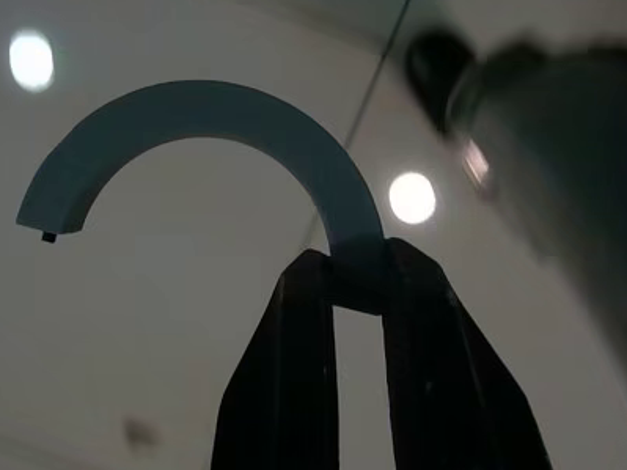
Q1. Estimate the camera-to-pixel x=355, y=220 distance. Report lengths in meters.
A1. 0.104

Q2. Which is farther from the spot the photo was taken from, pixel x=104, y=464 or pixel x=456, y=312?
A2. pixel x=104, y=464

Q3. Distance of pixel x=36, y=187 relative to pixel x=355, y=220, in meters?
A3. 0.051

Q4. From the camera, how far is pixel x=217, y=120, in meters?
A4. 0.101

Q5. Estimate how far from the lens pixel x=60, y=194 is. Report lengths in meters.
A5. 0.099

